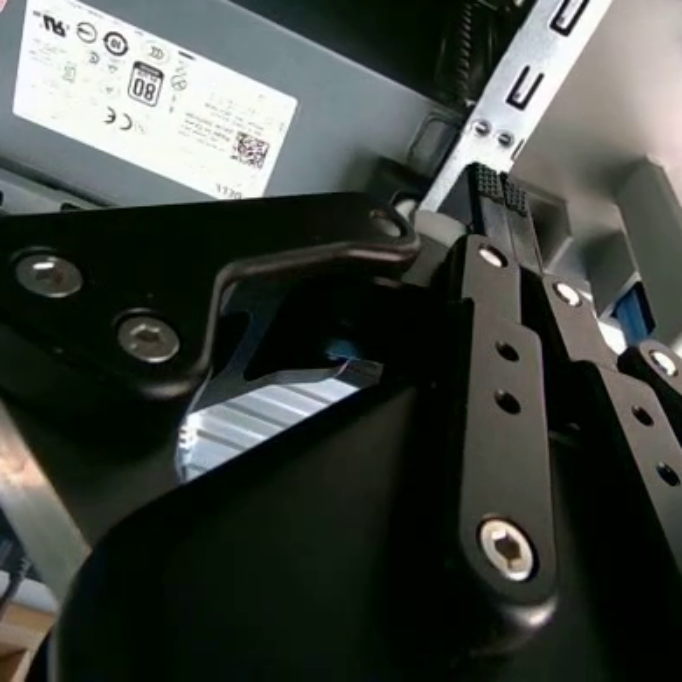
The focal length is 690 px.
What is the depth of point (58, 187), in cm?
21.9
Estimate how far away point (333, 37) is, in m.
0.201
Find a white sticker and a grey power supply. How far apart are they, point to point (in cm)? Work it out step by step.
White sticker: pixel (104, 83), depth: about 20.0 cm
Grey power supply: pixel (177, 39), depth: about 19.2 cm
Gap in the image plane: about 2.7 cm
Depth gap = 20.0 - 19.2 = 0.8 cm
Straight-line distance = sqrt(gap in the image plane^2 + depth gap^2) = sqrt(2.7^2 + 0.8^2) = 2.8 cm
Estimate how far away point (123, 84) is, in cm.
20.0
